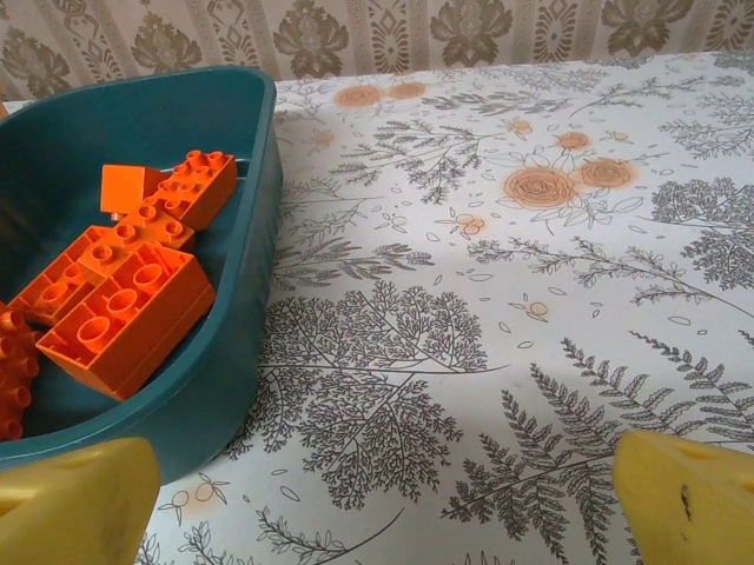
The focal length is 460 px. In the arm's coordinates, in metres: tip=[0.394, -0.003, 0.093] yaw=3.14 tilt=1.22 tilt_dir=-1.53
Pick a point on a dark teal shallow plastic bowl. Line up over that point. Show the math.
Dark teal shallow plastic bowl: pixel (242, 353)
Where the gripper would land: (412, 560)
Error right in the picture ≈ -0.056 m
Error up in the picture ≈ 0.059 m
Picture right, in the arm's axes = (cos(yaw), sin(yaw)) = (cos(3.14), sin(3.14)) = (-1.000, 0.002)
Picture up, in the arm's axes = (-sin(yaw), cos(yaw)) = (-0.002, -1.000)
Move = error right × picture right + error up × picture up = -0.056 × (-1.000, 0.002) + 0.059 × (-0.002, -1.000) = (0.056, -0.059) m
Target = tip + move = (0.394, -0.003) + (0.056, -0.059) = (0.450, -0.062) m
Length of the move = √(0.056² + (-0.059)²) = 0.081 m
Lined up before the move (within 0.02 m)? 0.081 ≥ 0.02, so no
